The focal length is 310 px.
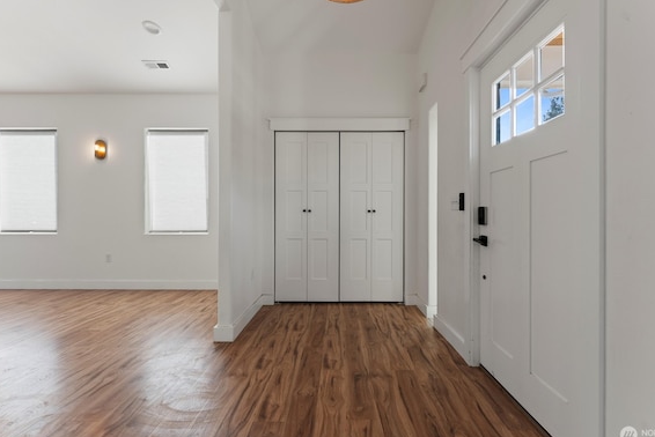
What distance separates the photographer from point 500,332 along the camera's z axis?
190 cm

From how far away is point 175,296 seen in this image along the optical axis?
4166mm

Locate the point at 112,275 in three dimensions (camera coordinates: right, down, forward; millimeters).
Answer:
(-3058, 810, 4536)

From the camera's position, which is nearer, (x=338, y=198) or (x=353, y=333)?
(x=353, y=333)

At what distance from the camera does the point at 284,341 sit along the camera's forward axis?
2.61 meters

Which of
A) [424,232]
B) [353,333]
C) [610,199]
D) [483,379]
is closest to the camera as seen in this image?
[610,199]

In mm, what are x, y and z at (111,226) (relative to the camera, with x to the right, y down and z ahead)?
(-3075, 100, 4513)

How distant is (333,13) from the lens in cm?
317

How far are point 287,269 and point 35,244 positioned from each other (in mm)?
3803

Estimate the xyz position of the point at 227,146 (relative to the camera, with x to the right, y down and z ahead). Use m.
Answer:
(-0.85, -0.62, 2.64)

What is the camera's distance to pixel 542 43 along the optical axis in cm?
149

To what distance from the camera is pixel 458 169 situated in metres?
2.36

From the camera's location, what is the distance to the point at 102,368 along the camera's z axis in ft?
7.28

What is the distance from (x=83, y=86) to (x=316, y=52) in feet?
10.7

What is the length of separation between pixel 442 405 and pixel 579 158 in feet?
4.60

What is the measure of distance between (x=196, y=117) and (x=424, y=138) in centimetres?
319

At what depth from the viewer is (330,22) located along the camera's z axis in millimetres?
3278

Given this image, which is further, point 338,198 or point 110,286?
point 110,286

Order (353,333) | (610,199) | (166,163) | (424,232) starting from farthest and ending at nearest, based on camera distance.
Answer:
(166,163)
(424,232)
(353,333)
(610,199)

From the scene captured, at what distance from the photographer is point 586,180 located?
113cm

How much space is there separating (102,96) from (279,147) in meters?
2.88

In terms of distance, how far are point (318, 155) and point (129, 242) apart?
3045 millimetres

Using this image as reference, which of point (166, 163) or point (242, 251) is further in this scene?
point (166, 163)
